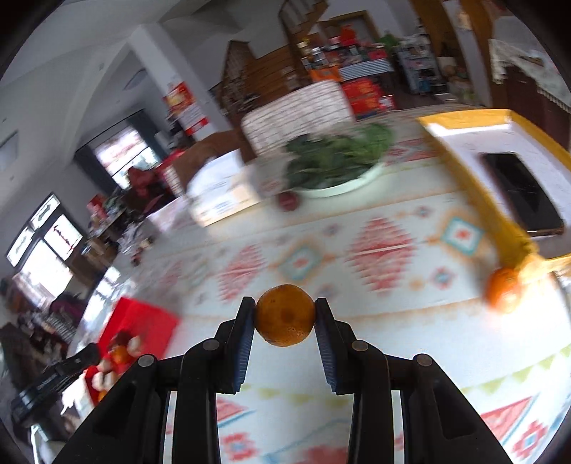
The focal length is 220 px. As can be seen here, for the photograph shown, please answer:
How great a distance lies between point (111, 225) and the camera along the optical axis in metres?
3.425

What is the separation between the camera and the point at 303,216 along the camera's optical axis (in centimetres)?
31.7

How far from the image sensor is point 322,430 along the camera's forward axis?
121 millimetres

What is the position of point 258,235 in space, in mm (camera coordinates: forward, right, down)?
(341, -37, -18)

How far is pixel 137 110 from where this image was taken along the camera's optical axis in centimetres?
499.1

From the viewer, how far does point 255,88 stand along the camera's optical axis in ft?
10.531

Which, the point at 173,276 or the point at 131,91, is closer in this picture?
the point at 173,276

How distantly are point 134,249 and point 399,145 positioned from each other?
0.888m

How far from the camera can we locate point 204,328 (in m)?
0.256

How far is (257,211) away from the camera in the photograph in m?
0.393

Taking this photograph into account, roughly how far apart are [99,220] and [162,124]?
418.7cm

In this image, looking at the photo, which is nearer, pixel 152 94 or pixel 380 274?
pixel 380 274

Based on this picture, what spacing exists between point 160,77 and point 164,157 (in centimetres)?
485.5

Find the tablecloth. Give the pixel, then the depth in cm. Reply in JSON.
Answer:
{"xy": [375, 321], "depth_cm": 16.6}

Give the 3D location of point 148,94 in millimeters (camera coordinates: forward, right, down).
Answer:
(4477, -4017, -4588)

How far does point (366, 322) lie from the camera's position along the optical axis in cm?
17.0

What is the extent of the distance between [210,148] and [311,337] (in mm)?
923

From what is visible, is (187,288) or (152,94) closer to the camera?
(187,288)

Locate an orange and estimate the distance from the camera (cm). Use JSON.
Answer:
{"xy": [284, 315], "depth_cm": 10.3}

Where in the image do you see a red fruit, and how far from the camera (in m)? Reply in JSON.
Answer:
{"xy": [288, 201], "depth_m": 0.321}
